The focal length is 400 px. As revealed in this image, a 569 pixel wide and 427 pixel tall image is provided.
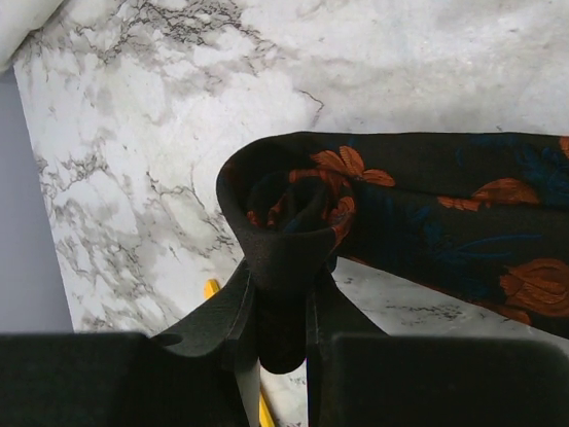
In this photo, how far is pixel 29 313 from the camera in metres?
0.502

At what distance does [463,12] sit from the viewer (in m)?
0.119

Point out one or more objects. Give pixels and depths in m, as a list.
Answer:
- worktop (159, 115): 0.252 m

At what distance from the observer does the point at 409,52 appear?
13.4 centimetres

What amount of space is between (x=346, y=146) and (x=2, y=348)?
0.126 m

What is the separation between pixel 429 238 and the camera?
13.0 cm

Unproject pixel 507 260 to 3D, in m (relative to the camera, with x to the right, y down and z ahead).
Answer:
(0.065, 0.014, 0.113)

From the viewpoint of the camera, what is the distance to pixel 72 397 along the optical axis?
32 millimetres

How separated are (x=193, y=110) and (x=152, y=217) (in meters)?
0.096

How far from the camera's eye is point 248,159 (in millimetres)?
151

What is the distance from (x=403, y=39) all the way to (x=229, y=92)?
0.096m

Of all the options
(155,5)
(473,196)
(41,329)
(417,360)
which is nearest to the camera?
(417,360)

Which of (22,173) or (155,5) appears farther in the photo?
(22,173)

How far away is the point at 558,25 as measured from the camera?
0.104 m

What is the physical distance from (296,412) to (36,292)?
16.48 inches

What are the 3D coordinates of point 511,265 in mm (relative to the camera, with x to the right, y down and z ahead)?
(66, 15, 113)

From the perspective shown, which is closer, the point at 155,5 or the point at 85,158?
the point at 155,5

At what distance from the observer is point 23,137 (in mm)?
477
